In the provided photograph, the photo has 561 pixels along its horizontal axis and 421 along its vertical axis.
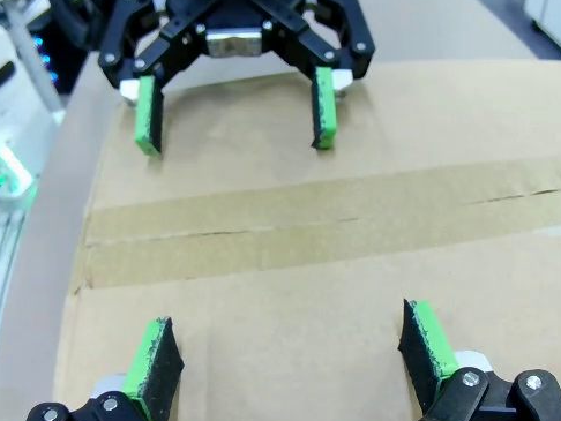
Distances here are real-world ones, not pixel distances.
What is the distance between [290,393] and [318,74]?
154 millimetres

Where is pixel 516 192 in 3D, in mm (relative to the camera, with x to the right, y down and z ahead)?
(121, -10, 193)

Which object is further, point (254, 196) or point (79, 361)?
point (254, 196)

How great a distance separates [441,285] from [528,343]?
45 mm

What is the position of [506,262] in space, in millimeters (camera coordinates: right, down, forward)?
(101, 22, 169)

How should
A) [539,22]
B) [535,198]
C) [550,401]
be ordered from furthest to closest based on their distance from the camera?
1. [539,22]
2. [535,198]
3. [550,401]

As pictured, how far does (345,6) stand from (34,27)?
213.3 centimetres

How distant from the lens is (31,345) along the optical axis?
0.272 m

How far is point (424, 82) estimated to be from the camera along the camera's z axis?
25.5 cm

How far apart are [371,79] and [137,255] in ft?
0.587

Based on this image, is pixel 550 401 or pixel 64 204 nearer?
pixel 550 401

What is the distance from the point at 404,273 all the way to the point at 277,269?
0.054 metres

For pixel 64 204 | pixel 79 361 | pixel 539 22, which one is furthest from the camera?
pixel 539 22

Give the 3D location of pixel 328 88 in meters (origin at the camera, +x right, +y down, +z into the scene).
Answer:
(0.025, -0.063, 0.211)

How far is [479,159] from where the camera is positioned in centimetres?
20.9

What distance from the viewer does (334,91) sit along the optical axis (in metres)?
0.216

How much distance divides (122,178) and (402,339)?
0.541 feet

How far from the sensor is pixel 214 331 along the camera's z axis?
16.2 centimetres

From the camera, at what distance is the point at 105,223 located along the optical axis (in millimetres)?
201

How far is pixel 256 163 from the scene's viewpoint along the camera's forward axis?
0.723 ft

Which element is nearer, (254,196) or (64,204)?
(254,196)

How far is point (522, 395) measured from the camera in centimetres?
8.6

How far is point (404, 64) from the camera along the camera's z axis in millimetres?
270
